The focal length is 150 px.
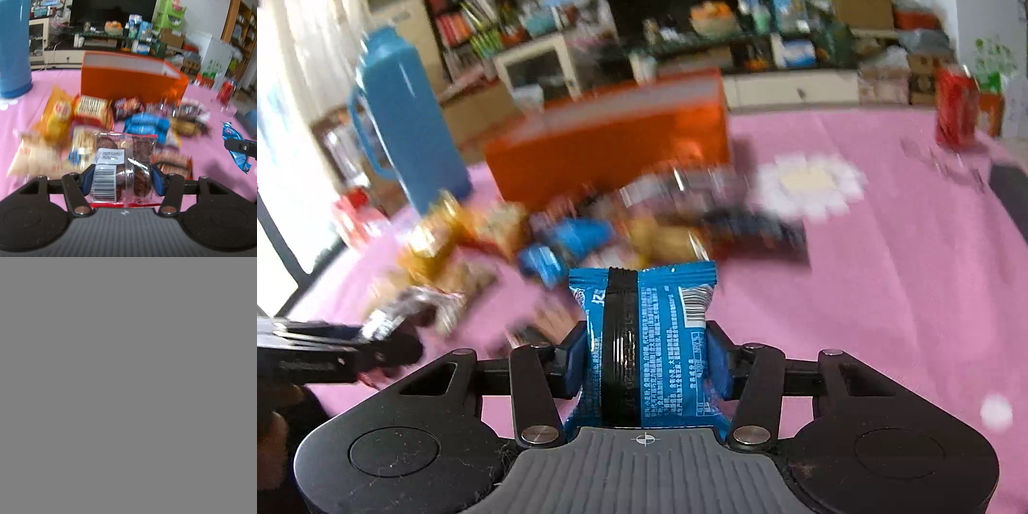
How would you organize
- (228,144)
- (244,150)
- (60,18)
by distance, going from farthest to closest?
(60,18)
(228,144)
(244,150)

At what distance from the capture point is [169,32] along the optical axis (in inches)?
57.78

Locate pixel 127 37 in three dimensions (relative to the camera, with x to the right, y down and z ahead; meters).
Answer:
(-0.007, -1.016, 1.428)

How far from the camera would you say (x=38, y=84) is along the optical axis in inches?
15.79

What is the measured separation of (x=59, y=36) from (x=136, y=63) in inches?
57.84

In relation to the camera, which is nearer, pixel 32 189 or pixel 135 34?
pixel 32 189

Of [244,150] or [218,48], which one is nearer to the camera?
[244,150]

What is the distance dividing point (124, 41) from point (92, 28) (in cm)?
41.1

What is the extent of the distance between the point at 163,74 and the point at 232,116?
1.296 ft

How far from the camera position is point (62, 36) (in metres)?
1.350

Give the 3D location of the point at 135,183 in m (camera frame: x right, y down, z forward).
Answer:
(0.006, 0.047, 0.121)

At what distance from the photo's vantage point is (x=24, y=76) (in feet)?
1.075

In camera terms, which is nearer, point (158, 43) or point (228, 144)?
point (228, 144)

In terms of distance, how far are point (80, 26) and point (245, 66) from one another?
122.21 inches

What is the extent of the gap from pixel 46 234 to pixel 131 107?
301 mm

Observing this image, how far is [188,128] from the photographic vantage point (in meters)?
0.319

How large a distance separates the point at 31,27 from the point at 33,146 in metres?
1.799

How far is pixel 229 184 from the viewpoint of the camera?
24.3 cm

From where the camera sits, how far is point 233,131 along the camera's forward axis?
21.5 centimetres

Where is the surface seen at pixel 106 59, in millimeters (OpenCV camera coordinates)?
(-72, -223, 434)

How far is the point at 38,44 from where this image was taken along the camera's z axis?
129.4 cm

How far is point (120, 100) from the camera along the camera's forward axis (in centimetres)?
36.4

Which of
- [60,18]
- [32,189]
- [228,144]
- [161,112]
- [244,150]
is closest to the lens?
[32,189]
